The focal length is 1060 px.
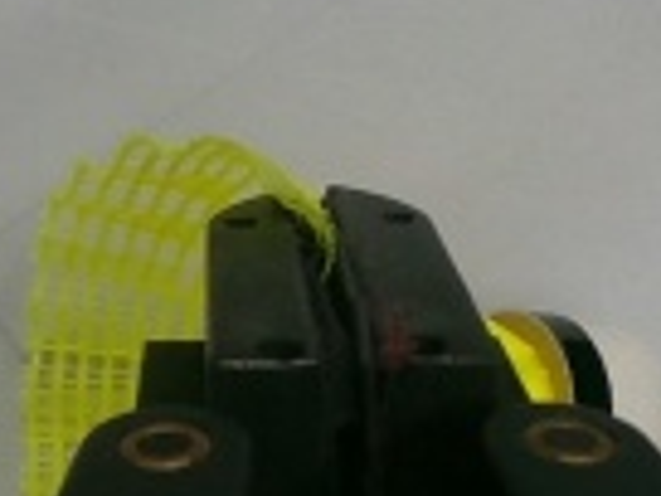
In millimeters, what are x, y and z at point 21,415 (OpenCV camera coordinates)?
(-42, 23, 139)

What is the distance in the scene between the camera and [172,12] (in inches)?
6.47

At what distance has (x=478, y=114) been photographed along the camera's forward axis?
6.66 inches

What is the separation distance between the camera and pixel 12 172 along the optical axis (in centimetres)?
15.1

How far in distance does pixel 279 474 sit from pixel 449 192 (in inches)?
3.30

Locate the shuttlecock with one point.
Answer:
(109, 284)

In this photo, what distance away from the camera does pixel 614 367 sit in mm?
160

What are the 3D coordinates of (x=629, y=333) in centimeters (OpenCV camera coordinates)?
(4.5, 1.3, 16.2)

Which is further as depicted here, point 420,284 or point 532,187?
point 532,187

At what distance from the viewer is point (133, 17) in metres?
0.163

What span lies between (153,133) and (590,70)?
0.071 metres

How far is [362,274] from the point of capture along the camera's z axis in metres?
0.104

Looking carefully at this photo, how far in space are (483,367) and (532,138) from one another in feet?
0.285

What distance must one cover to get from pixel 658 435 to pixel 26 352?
9.2 centimetres

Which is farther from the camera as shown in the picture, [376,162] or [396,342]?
[376,162]

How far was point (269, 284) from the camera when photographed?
0.103m

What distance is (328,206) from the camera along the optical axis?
0.126 m
